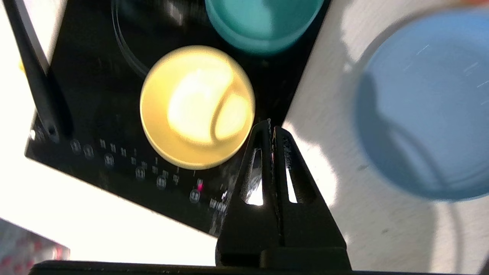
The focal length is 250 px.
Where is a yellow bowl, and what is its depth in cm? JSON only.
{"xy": [197, 96], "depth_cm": 28.9}
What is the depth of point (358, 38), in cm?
27.8
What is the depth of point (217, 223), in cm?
31.3
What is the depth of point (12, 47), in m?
0.32
